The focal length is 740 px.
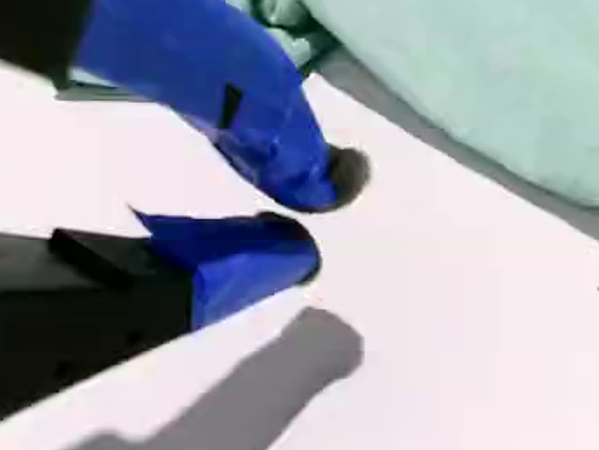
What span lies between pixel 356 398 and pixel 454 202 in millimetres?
58

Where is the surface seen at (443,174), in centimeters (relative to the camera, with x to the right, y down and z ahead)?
(3.5, -1.4, 18.1)

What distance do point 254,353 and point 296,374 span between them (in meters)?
0.01

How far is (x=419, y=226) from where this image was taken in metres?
0.17

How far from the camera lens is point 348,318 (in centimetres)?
16.0

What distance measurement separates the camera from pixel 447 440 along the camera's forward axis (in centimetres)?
13.1

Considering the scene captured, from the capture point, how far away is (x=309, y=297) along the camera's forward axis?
0.552 ft

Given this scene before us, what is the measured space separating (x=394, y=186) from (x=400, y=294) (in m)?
0.04

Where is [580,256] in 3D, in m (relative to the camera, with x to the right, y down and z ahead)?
(0.058, 0.007, 0.149)

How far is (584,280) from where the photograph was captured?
5.67 inches

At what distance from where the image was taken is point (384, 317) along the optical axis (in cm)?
15.7

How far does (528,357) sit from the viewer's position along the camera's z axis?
0.14 meters

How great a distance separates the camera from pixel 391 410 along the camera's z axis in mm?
140

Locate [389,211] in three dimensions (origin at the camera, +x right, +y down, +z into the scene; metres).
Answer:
(0.022, -0.004, 0.179)

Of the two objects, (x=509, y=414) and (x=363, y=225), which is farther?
(x=363, y=225)

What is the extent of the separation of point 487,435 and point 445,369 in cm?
1.8

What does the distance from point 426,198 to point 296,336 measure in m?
0.05

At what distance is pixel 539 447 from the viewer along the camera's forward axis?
12.3 centimetres

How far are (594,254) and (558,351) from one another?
26mm
